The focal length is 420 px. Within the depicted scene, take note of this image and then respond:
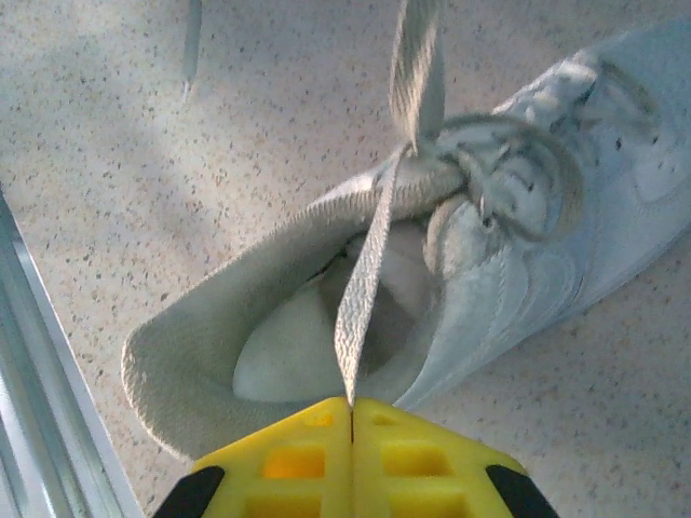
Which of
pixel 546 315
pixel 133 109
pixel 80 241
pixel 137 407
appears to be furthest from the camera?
pixel 133 109

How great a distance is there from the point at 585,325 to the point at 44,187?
340mm

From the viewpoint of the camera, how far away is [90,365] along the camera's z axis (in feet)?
0.786

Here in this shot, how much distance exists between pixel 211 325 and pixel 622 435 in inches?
7.21

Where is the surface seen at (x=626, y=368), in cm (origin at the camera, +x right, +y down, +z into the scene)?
(12.9, 4.9, 19.4)

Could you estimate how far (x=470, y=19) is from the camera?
0.868 ft

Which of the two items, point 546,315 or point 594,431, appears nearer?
point 546,315

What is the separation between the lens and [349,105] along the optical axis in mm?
261

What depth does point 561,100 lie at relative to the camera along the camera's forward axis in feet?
0.478

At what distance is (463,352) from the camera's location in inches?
5.24

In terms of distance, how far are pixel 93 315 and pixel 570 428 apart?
262mm

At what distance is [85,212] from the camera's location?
272 mm

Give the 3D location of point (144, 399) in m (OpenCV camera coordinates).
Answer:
(-0.051, 0.034, 0.105)

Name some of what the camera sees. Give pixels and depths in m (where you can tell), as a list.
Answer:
- tongue (466, 240): 0.119 m
- flat pale lace (367, 281)

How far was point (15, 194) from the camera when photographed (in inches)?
11.25

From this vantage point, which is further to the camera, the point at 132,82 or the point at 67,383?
the point at 132,82

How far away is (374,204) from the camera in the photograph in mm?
126

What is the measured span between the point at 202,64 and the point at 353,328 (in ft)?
0.898
